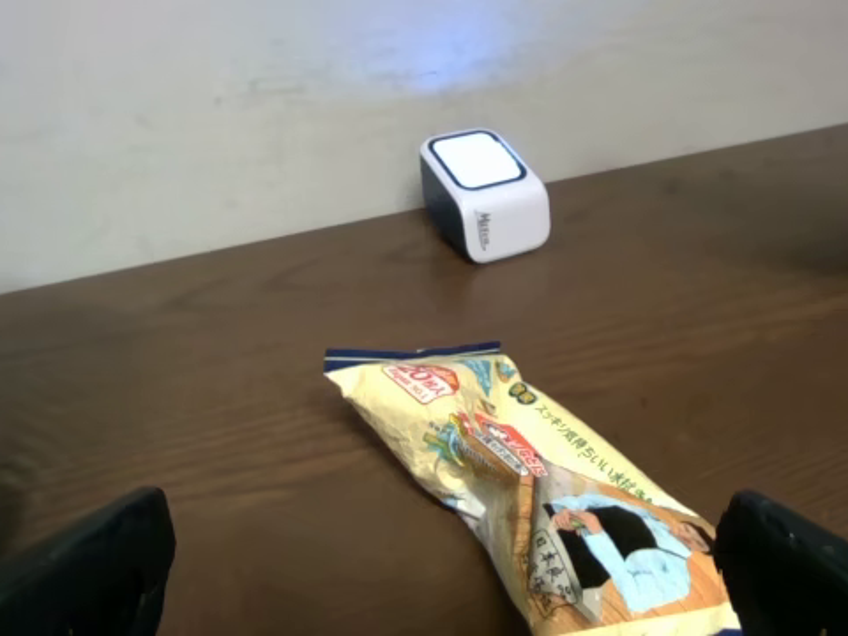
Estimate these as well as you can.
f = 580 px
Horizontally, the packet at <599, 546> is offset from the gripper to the right.
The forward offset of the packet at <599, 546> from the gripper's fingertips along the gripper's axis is 7.6cm.
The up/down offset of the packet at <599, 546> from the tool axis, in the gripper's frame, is 9.0cm down.
